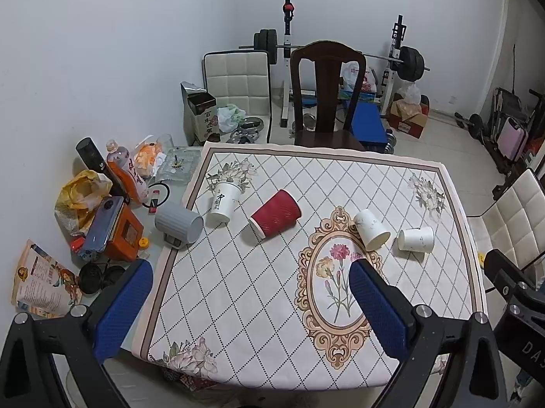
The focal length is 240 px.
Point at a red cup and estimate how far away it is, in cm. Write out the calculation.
Position in the image: (281, 211)
Edges: (256, 233), (294, 200)
Span in the image = sqrt((294 - 256)^2 + (233 - 200)^2) = 50 px
Physical span ≈ 11.7 cm
Depth = focal length * physical span / span in the image = 240 * 11.7 / 50 = 56.2 cm
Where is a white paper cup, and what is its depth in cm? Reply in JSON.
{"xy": [374, 234], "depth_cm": 48.6}
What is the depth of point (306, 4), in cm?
161.1
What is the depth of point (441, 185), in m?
0.628
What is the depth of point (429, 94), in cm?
197.9
